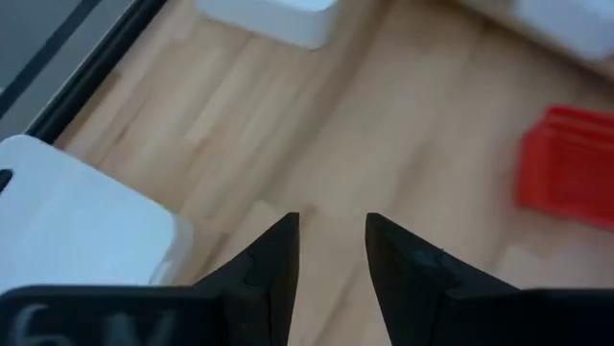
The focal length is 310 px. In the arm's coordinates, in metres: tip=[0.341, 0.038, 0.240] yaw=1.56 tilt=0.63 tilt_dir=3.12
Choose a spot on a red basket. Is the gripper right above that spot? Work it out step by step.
Red basket: at (566, 177)
Going straight down, the gripper lands at: (317, 255)
Gap right in the picture ≈ 0.296 m
Gap up in the picture ≈ 0.088 m
Picture right, in the arm's axes = (cos(yaw), sin(yaw)) = (cos(1.56), sin(1.56)) = (0.011, 1.000)
Picture up, in the arm's axes = (-sin(yaw), cos(yaw)) = (-1.000, 0.011)
Move = gap right × picture right + gap up × picture up = 0.296 × (0.011, 1.000) + 0.088 × (-1.000, 0.011) = (-0.085, 0.297) m
New position = tip + move = (0.341, 0.038) + (-0.085, 0.297) = (0.256, 0.335) m
Distance to move = √((-0.085)² + 0.297²) = 0.309 m
Lined up (within 0.02 m)? 0.309 ≥ 0.02, so no
